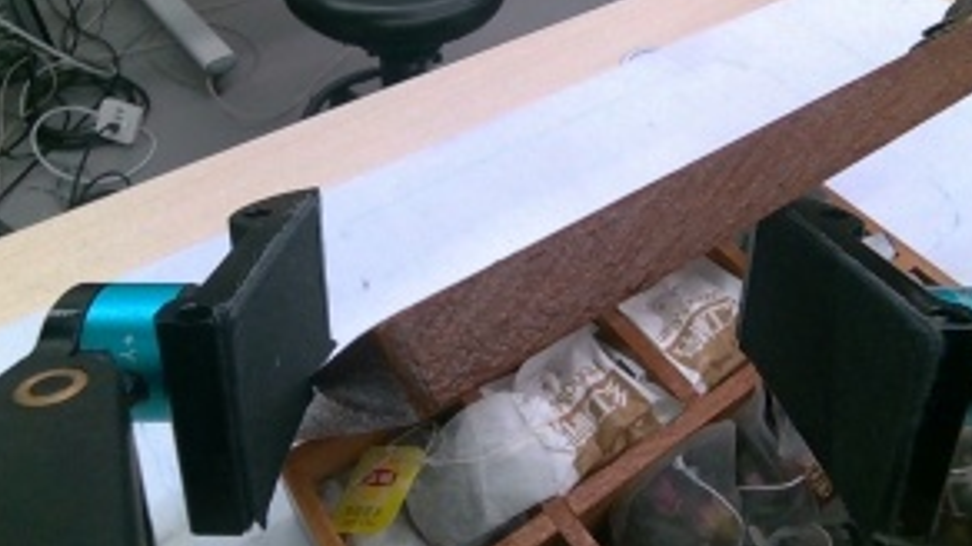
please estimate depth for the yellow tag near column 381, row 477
23.5 cm

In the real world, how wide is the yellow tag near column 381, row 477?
1.8 cm

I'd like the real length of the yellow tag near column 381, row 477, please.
2.9 cm

